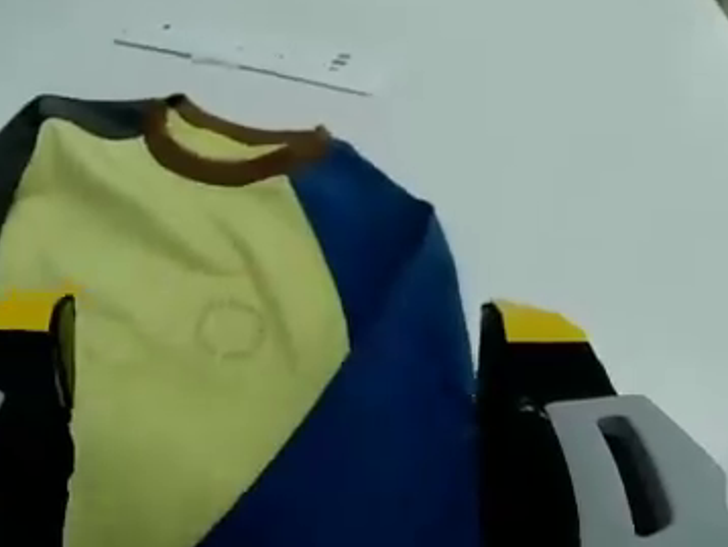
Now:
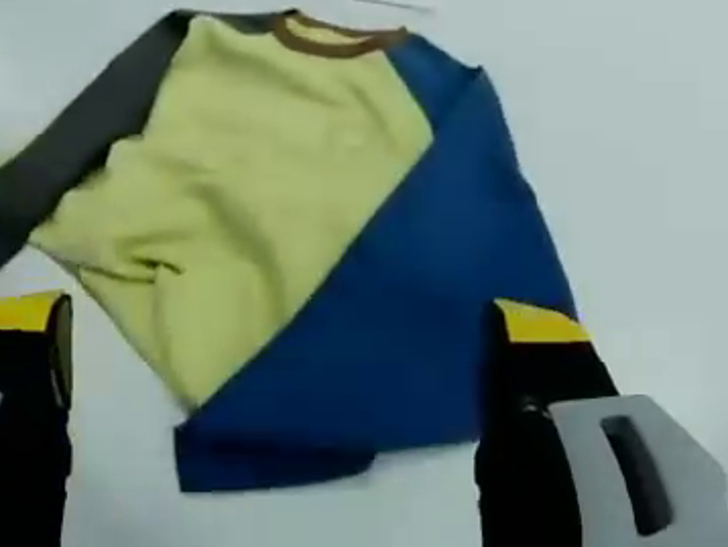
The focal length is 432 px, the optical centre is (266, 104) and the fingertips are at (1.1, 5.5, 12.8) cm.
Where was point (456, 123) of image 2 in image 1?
[387, 317]
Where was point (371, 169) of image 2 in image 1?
[253, 400]
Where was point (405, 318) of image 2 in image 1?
out of view
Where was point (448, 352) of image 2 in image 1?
out of view
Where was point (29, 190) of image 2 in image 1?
out of view
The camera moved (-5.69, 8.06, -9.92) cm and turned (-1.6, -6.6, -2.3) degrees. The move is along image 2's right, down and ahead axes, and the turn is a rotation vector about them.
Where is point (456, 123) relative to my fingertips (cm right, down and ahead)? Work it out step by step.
Match in image 1: (387, 317)
Lens distortion: too large to triangulate
Depth by eye ≈ 27.1 cm
Right of the camera ≈ 12.8 cm
Down from the camera ≈ 1.3 cm
Offset = (right, down, depth) - fingertips = (12.8, 1.3, 27.1) - (1.1, 5.5, 12.8) = (11.7, -4.2, 14.3) cm
Would closing now pinch that exact spot? no
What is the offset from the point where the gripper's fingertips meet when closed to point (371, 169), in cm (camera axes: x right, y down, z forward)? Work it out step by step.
Match in image 1: (253, 400)
Lens distortion: too large to triangulate
Depth by eye ≈ 25.6 cm
Right of the camera ≈ 6.4 cm
Down from the camera ≈ 4.0 cm
Offset = (right, down, depth) - fingertips = (6.4, 4.0, 25.6) - (1.1, 5.5, 12.8) = (5.3, -1.5, 12.8) cm
Would closing now pinch that exact spot? no
